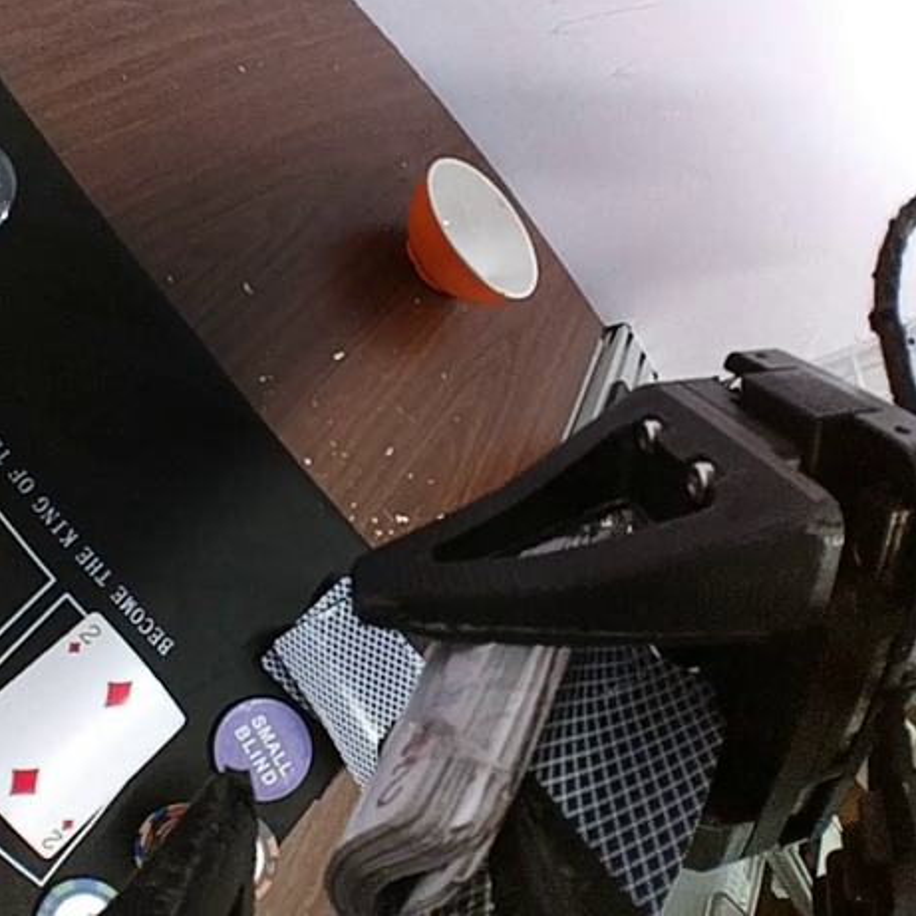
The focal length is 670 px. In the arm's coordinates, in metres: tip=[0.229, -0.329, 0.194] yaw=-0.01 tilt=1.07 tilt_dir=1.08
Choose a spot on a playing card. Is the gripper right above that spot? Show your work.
Playing card: pixel (60, 738)
Where the gripper would land: (66, 757)
Error right in the picture: about -0.003 m
Error up in the picture: about 0.007 m
Picture right, in the arm's axes = (cos(yaw), sin(yaw)) = (cos(-0.01), sin(-0.01)) = (1.000, -0.010)
Picture up, in the arm's axes = (-sin(yaw), cos(yaw)) = (0.010, 1.000)
Move = error right * picture right + error up * picture up = -0.003 * (1.000, -0.010) + 0.007 * (0.010, 1.000) = (-0.003, 0.007) m
New position = tip + move = (0.229, -0.329) + (-0.003, 0.007) = (0.226, -0.322) m
Distance to move = sqrt((-0.003)^2 + 0.007^2) = 0.008 m
Lined up (within 0.02 m)? 0.008 < 0.02, so yes
